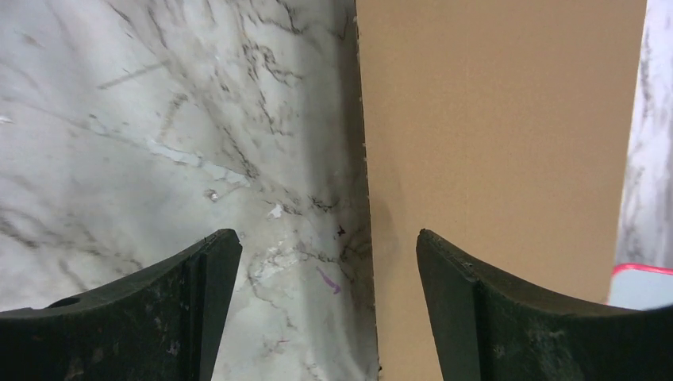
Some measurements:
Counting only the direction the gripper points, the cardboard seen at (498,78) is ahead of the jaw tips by 0.085 metres.
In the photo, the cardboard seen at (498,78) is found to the right of the gripper.
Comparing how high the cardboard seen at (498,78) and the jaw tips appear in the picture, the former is higher.
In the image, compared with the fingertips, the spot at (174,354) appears lower.
